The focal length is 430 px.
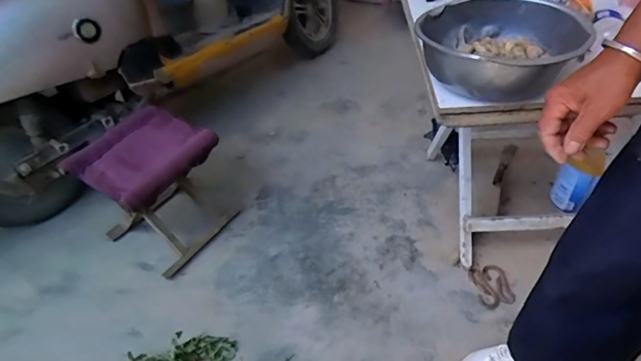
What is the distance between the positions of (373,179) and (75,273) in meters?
0.864

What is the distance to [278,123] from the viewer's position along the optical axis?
1.542m

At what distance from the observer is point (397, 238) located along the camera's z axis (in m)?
1.150

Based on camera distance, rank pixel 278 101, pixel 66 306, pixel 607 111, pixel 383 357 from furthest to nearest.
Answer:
pixel 278 101 → pixel 66 306 → pixel 383 357 → pixel 607 111

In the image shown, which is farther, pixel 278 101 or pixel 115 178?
pixel 278 101

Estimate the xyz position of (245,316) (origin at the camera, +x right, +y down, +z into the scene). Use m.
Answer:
(-0.175, 0.318, 1.002)

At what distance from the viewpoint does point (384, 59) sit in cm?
182.1

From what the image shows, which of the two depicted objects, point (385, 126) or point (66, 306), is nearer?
point (66, 306)

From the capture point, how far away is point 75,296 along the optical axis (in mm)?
1085

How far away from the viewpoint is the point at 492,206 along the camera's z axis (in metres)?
1.150

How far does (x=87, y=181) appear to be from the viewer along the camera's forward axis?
3.448ft

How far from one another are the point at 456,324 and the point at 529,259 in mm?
255

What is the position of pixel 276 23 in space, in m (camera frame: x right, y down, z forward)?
(-0.161, -0.579, 1.574)

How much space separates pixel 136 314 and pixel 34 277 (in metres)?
0.323

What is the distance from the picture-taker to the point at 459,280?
102.9cm

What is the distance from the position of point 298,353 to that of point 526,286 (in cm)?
54.3

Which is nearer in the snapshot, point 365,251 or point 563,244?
point 563,244

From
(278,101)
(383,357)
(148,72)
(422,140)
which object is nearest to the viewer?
(383,357)

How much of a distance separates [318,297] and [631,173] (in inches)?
28.19

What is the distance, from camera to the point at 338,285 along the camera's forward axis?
1.057m

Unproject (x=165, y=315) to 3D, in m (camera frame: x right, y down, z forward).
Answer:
(-0.376, 0.326, 1.035)

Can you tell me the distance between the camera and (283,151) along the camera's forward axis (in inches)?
55.30

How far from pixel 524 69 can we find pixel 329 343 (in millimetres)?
678
